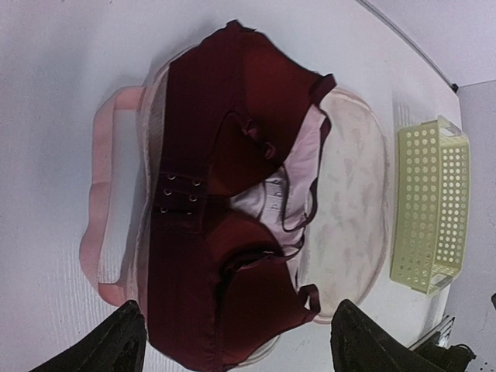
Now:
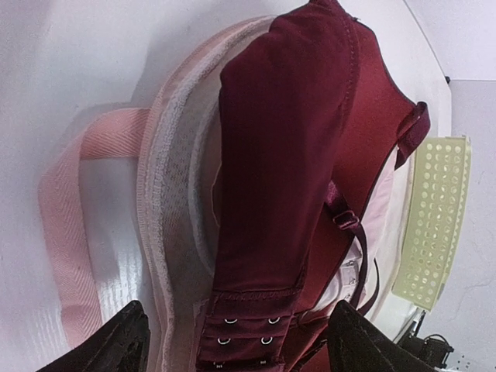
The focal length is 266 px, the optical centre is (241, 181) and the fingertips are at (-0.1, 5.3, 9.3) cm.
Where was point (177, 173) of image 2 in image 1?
[156, 111]
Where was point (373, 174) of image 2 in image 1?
[295, 125]
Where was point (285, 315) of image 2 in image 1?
[203, 180]
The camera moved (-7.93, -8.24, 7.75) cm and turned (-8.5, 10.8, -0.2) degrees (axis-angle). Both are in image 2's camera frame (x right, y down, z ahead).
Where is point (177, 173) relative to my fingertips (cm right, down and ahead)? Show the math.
In image 1: (156, 111)
Lens distortion: too large to triangulate
Estimated depth: about 9.8 cm
Right of the camera = (x - centre x) * depth / focal length = (177 - 241) * 9.8 / 266 = -2.4 cm
Down from the camera = (y - centre y) * depth / focal length = (173 - 181) * 9.8 / 266 = -0.3 cm
From the fingertips = (right, down, depth) - fingertips = (-2.4, -0.3, 9.8) - (-0.1, 5.3, 9.3) = (-2.3, -5.6, 0.5) cm
If I closed now, would that point be between the fingertips? no
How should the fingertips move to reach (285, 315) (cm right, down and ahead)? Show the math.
In image 1: (203, 180)
Lens distortion: too large to triangulate
Estimated depth: about 9.8 cm
Right of the camera: about 1.8 cm
Down from the camera: about 5.4 cm
From the fingertips = (right, down, depth) - fingertips = (1.8, 5.4, 9.8) - (-0.1, 5.3, 9.3) = (1.9, 0.1, 0.5) cm
If I closed now, would that point be between the fingertips? yes
